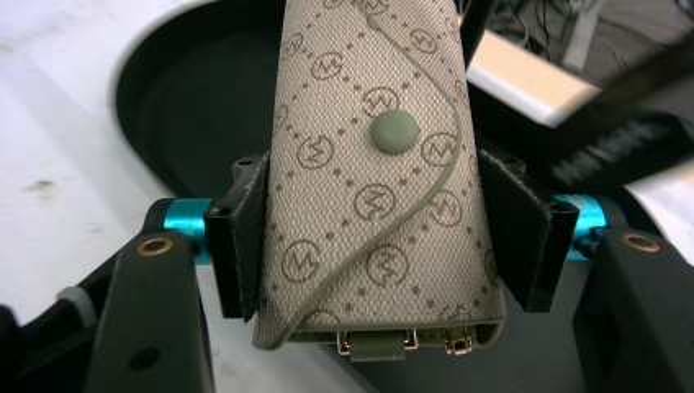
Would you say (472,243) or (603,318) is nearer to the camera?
(603,318)

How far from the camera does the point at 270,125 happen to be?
0.204 meters

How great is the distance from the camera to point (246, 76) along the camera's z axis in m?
0.221

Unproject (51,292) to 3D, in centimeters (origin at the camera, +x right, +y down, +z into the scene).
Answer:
(-12.6, 4.1, 15.0)

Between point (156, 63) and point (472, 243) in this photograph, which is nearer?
point (472, 243)

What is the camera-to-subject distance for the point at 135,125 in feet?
0.625

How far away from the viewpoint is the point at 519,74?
25.3 centimetres

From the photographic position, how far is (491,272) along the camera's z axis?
3.51 inches

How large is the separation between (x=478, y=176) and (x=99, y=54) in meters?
0.247

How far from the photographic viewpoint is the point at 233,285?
0.080 metres

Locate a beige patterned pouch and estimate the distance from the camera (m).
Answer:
[372, 179], 0.089 m

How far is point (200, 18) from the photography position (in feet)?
0.708

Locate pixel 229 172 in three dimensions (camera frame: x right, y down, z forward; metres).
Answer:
(-0.061, -0.012, 0.187)

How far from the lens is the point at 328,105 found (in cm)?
9.6

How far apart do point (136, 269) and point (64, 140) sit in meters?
0.175

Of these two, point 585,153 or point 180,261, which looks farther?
point 585,153

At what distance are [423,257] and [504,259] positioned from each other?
2.4 centimetres

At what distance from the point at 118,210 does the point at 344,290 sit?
0.468 ft
